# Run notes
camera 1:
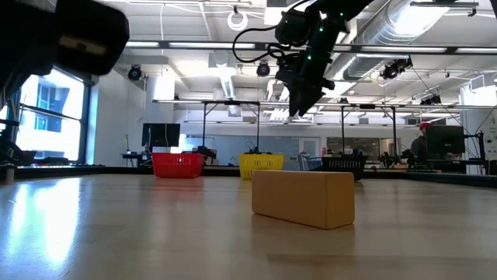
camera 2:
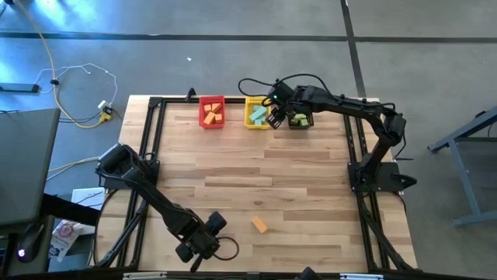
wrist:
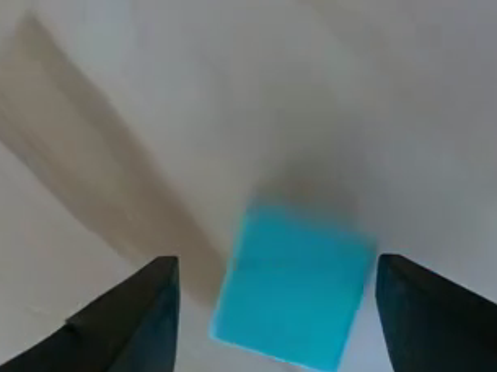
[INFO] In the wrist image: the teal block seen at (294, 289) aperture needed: 31 millimetres
